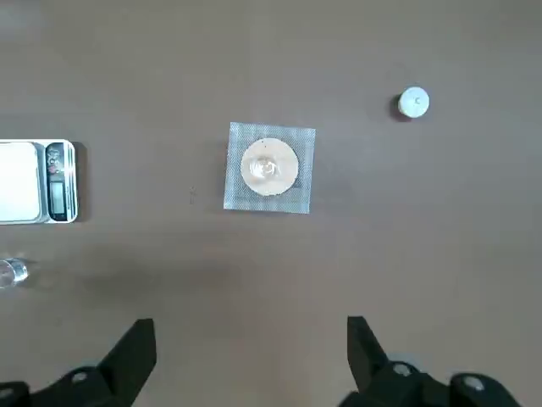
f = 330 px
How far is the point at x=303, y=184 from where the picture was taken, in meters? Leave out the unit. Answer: 0.484
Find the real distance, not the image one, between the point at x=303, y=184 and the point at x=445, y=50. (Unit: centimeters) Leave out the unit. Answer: 38.2
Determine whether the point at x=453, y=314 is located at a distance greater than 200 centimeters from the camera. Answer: No.
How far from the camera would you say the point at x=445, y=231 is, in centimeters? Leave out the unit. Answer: 61.6
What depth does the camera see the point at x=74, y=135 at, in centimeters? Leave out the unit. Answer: 59.3
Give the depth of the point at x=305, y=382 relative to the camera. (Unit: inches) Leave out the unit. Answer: 25.0
